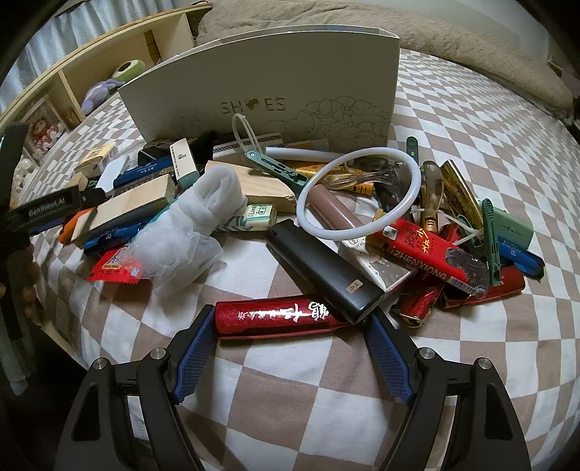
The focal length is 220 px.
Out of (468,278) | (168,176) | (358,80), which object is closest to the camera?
(468,278)

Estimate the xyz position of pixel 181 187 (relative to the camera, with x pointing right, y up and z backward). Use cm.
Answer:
(-9.3, 5.2, -16.6)

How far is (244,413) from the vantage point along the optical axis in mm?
88

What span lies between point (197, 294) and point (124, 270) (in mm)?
52

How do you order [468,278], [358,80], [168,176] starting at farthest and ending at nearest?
[168,176], [358,80], [468,278]

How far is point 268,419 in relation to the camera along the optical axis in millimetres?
86

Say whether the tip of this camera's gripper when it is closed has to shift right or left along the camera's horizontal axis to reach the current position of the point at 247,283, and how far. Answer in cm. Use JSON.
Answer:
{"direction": "left", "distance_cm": 2.6}

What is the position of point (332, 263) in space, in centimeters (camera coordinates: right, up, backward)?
(2.0, -0.7, -11.0)

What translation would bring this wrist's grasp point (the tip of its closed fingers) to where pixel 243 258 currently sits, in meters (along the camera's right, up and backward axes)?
(-0.031, 0.031, -0.005)

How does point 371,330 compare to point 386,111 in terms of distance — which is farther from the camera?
point 386,111

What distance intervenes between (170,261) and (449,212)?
0.618 feet

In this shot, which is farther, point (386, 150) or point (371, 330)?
point (386, 150)

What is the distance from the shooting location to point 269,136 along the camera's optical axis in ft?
0.61

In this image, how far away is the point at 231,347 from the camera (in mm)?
106

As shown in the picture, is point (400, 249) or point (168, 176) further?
point (168, 176)

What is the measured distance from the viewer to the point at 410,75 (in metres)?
0.34

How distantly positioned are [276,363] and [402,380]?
6.1 cm

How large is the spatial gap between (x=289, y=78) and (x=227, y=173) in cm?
9.9

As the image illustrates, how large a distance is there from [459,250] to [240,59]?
0.20 metres

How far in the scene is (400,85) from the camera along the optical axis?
0.962 ft

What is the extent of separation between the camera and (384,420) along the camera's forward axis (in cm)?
7.7

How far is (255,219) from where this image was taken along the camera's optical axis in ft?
0.45

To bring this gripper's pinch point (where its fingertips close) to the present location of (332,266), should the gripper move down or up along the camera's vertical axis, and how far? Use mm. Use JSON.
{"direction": "up", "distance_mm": 28}

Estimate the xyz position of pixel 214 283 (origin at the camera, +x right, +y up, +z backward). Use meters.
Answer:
(-0.046, -0.020, -0.126)

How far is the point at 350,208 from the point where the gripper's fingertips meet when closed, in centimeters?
7.9

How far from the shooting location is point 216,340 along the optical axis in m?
0.11

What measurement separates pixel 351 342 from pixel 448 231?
95mm
